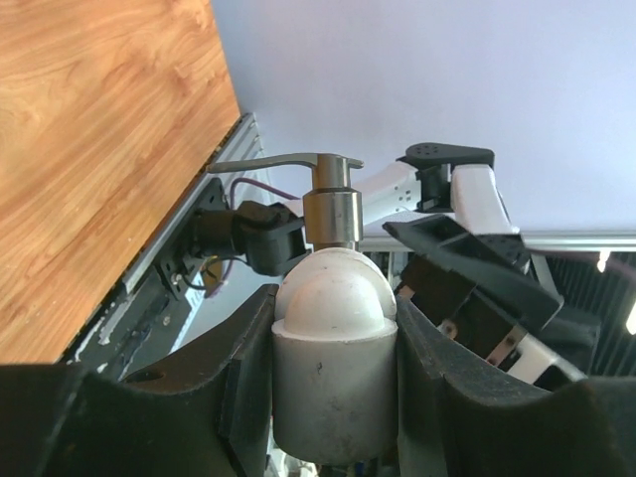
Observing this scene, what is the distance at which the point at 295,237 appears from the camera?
54.1 centimetres

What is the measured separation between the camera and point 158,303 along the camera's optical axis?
1.659 ft

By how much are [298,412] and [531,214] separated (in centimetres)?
84.4

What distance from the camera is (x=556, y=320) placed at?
317mm

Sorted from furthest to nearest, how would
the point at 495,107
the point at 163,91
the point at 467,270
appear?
the point at 495,107
the point at 163,91
the point at 467,270

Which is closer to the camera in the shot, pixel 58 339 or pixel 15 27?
pixel 15 27

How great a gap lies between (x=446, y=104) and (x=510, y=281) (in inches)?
21.32

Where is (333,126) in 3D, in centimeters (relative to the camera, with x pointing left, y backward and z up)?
(-2.9, -78.8, 20.5)

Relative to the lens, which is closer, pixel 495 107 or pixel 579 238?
pixel 495 107

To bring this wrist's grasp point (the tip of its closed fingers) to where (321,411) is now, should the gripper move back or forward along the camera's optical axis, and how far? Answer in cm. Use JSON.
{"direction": "back", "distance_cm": 4.3}

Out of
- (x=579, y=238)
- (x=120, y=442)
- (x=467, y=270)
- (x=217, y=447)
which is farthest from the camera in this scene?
(x=579, y=238)

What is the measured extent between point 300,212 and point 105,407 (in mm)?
508

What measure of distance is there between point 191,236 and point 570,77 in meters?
0.63

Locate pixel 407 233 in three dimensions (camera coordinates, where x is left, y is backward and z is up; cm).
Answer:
(-5.3, -25.1, 0.3)

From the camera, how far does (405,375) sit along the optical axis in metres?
0.10

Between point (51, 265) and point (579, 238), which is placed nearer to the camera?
point (51, 265)

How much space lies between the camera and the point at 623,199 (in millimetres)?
775

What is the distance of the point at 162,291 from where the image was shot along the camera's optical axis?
515mm

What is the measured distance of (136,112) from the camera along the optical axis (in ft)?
1.55

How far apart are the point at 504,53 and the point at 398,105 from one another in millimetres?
183

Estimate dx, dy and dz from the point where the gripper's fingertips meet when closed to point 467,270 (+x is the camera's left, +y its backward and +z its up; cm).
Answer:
(-8.6, -11.2, 0.0)

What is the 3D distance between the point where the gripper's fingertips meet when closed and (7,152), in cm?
30.5

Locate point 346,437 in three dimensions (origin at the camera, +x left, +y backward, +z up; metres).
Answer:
(-0.007, -0.106, -0.050)

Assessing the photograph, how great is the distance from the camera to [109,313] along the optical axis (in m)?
0.43

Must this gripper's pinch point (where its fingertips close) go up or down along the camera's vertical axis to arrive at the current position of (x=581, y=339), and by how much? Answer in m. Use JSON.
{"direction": "down", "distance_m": 0.057}

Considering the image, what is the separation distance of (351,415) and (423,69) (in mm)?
695

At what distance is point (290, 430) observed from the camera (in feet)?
0.36
